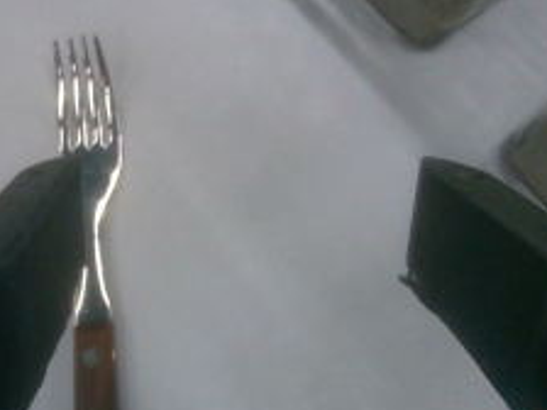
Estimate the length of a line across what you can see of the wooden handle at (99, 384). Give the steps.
Physical size: about 1.3 cm
Opposite edges: (77, 385), (116, 384)
Apparent size = sqrt((116 - 77)^2 + (385 - 384)^2) = 39 px
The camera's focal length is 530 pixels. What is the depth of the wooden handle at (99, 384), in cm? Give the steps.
Depth = focal length * physical size / apparent size = 530 * 1.3 / 39 = 17.7 cm
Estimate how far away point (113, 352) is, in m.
0.181
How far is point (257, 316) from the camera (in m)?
0.189
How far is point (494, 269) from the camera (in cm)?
7.7
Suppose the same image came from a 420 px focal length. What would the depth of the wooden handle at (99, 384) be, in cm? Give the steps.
Depth = focal length * physical size / apparent size = 420 * 1.3 / 39 = 14.0 cm
